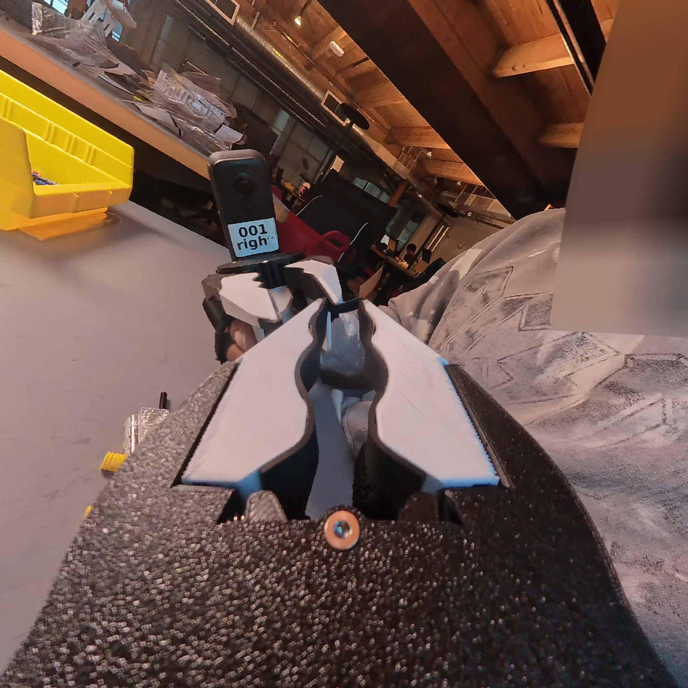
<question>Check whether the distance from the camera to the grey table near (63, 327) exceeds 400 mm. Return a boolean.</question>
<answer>false</answer>
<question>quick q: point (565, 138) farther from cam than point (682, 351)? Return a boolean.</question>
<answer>true</answer>
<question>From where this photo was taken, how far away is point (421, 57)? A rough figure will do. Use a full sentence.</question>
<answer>From the lens, point (421, 57) is about 3328 mm away.</answer>
